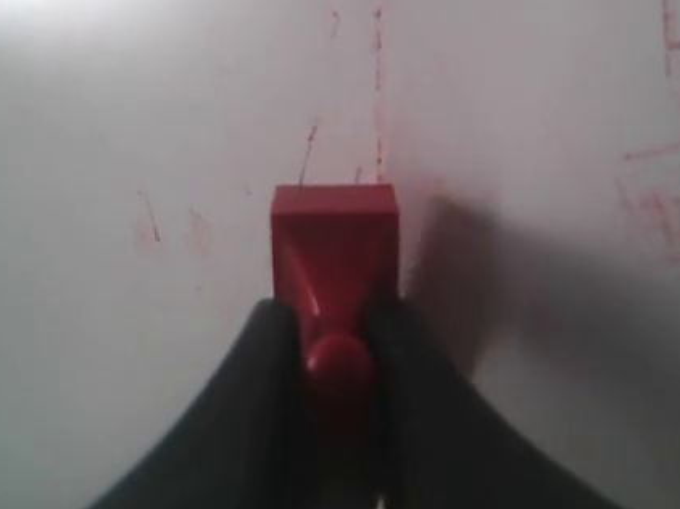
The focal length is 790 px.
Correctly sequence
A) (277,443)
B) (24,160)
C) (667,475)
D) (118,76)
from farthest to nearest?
(24,160) > (118,76) > (667,475) > (277,443)

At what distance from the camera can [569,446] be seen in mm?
130

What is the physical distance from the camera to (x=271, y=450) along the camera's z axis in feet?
0.30

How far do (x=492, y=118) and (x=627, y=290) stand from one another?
34 millimetres

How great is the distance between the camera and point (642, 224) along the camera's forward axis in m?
0.12

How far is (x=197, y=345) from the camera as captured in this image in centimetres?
19.8

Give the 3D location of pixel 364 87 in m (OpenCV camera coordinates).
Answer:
(0.005, -0.031, 0.147)

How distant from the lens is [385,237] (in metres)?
0.12

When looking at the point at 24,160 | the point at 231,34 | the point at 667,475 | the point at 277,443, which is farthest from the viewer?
the point at 24,160

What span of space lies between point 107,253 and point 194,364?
46mm

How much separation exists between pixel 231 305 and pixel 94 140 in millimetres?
70

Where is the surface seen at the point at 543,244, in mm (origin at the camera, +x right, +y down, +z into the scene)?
(32, -2, 126)

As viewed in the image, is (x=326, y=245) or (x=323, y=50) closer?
(x=326, y=245)

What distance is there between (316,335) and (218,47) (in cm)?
9.1

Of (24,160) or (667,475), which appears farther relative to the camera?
(24,160)

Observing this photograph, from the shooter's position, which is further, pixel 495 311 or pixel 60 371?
pixel 60 371

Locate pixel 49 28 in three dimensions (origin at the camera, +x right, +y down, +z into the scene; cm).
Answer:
(-8.6, -6.7, 22.8)

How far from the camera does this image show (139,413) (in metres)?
0.22

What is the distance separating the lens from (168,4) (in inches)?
7.31

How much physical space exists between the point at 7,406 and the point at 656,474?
228 millimetres

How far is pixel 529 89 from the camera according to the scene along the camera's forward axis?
12.4 cm

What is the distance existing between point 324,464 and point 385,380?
0.02 meters

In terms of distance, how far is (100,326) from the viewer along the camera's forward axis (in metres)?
0.23
